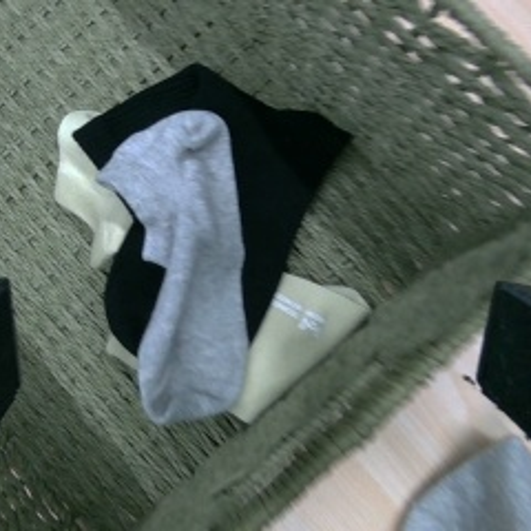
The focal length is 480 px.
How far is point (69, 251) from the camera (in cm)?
27.2
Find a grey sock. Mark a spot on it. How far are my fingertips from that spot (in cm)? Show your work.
Where the fingertips would meet: pixel (240, 293), depth ≈ 11.2 cm
Grey sock: pixel (189, 255), depth ≈ 20.4 cm
Forward = object depth − fingertip depth = 20.4 − 11.2 = 9.2 cm
Right of the fingertips ≈ -1.5 cm
Down from the fingertips ≈ -1.1 cm
Distance = √(forward² + right² + down²) = √(9.2² + (-1.5)² + (-1.1)²) = 9.4 cm
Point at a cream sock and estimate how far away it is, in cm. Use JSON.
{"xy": [295, 341], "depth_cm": 23.7}
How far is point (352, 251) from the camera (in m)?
0.261
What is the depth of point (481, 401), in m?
0.253
